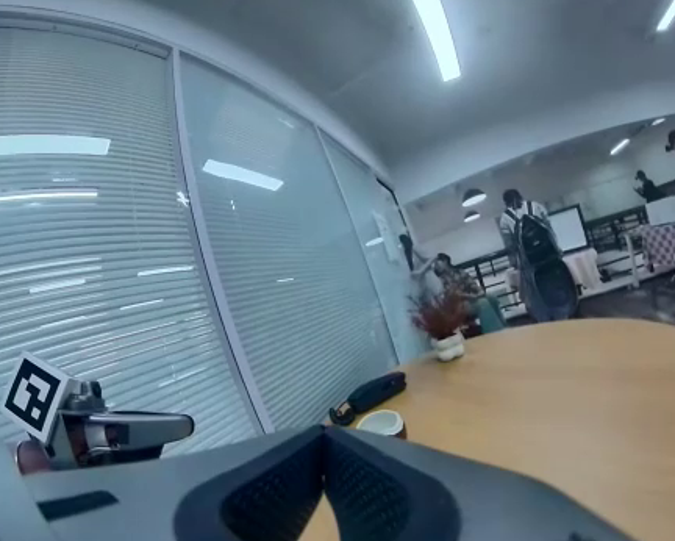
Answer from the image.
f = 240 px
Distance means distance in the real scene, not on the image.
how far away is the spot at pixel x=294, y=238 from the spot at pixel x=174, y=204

Somewhere around 50.6 centimeters.

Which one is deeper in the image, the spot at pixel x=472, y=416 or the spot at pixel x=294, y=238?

The spot at pixel x=294, y=238 lies farther out.

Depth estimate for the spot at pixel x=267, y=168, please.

That's 103.4 centimeters.

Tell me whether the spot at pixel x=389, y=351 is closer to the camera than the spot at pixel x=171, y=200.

No.

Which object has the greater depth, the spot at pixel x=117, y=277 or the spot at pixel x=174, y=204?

Looks like the spot at pixel x=174, y=204.

